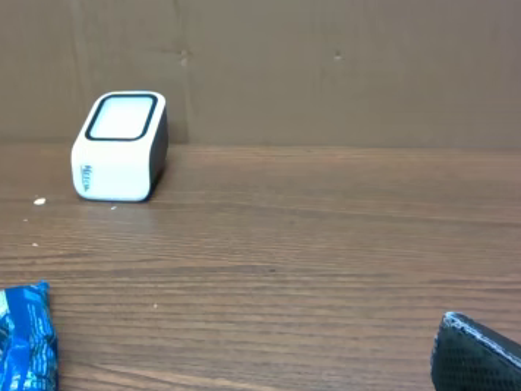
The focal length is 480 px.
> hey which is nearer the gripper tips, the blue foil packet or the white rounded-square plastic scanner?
Between the blue foil packet and the white rounded-square plastic scanner, the closer to the fingers is the blue foil packet.
